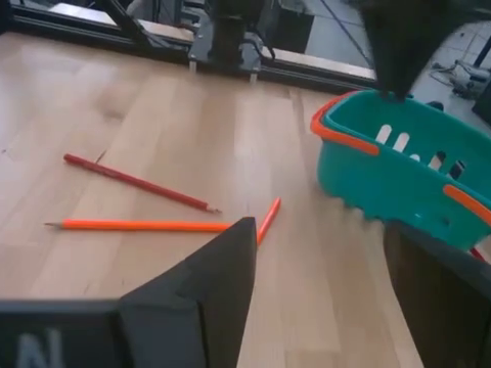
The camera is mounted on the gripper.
how much distance between gripper fingers and the basket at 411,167
Measure in millimetres. roughly 228 mm
Estimate the straight-line distance from the gripper tips to the red pencil at 73,159. Measure in millimetres. roughly 332 mm
Advance the TCP 90 mm along its approach direction: would it remain short of the orange pencil at 71,224? Write 1 for yes and 0 for no. 1
Estimate how far the orange pencil at 71,224 sits to the left or right of the gripper tips. Measure in millimetres. left by 195 mm
